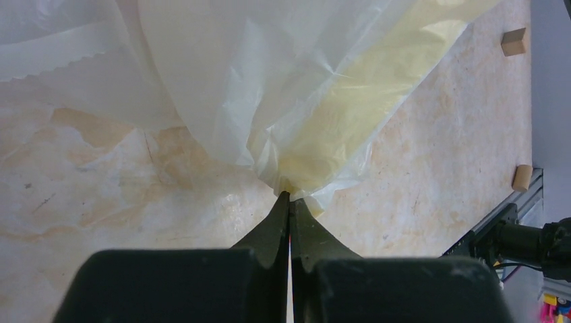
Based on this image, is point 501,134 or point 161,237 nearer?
point 161,237

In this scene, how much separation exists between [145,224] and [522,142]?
2.322 ft

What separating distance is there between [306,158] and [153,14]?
0.121 m

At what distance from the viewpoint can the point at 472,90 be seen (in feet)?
1.423

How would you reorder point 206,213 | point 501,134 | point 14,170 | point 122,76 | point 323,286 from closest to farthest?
point 323,286 → point 14,170 → point 122,76 → point 206,213 → point 501,134

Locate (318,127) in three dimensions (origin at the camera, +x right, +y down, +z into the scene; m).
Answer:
(0.017, -0.017, 0.147)

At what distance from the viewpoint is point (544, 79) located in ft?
2.040

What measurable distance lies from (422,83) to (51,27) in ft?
1.141

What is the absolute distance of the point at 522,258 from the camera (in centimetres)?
45.2

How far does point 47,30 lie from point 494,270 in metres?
0.625

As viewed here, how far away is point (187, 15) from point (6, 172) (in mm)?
118

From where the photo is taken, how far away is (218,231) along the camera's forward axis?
0.658 feet

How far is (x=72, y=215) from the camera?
0.499 ft

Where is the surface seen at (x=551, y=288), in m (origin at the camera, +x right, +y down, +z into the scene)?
(0.664, 0.318, 0.706)

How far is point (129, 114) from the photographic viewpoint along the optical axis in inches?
6.50

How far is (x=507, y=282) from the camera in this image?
54.8cm

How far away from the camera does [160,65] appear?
17.1cm

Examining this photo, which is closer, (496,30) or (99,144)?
(99,144)

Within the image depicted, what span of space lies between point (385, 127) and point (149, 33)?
235 millimetres

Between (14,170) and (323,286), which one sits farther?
(14,170)

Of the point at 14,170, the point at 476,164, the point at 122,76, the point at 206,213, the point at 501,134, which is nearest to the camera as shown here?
the point at 14,170

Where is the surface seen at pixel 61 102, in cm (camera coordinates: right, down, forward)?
(-11.3, -3.0, 14.7)

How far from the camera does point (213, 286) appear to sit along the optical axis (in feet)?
0.103
